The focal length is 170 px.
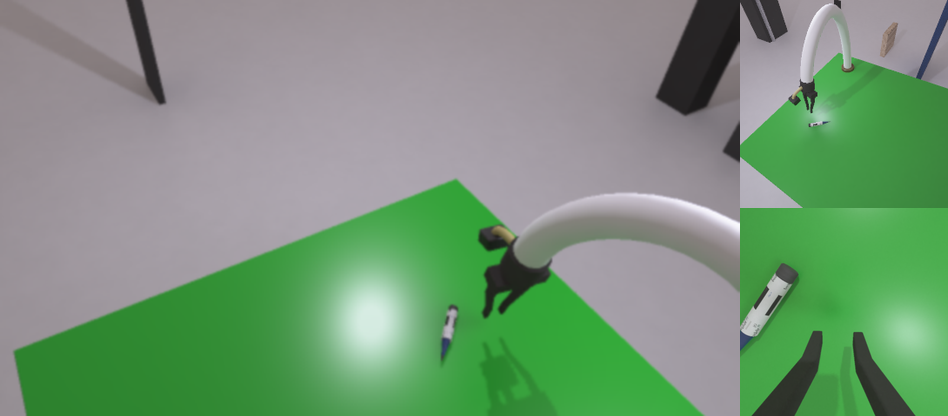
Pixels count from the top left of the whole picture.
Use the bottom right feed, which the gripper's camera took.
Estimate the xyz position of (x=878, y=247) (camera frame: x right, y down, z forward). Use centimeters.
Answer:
(3.2, -6.0, 15.3)

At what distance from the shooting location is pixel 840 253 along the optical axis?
154 millimetres

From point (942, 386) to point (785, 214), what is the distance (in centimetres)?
23.1

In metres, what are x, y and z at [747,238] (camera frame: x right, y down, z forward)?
(-0.090, -0.068, 0.150)

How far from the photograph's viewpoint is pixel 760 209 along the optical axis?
144 mm

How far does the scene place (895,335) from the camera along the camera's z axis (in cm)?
17.2

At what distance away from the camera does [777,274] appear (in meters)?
0.14

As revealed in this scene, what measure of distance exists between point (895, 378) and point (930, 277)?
10.9 centimetres

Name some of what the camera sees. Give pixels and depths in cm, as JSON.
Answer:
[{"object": "marker", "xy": [764, 307], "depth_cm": 14.7}]

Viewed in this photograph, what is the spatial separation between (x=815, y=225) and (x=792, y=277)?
0.05 meters

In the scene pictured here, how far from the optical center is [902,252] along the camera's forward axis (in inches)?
6.06

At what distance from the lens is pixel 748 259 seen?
15.4cm

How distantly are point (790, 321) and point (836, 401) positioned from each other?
0.332ft

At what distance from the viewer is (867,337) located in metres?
0.17

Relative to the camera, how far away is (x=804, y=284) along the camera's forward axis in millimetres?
160
